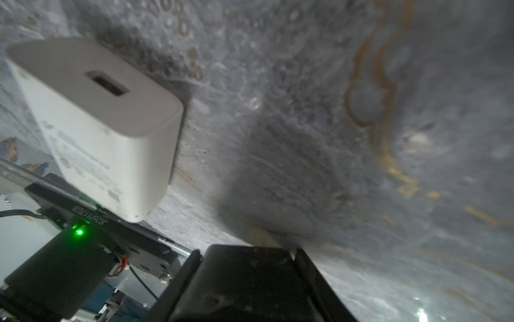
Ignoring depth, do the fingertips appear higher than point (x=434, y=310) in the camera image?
yes
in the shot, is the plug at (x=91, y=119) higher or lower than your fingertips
higher
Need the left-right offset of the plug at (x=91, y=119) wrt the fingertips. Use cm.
left 4.4
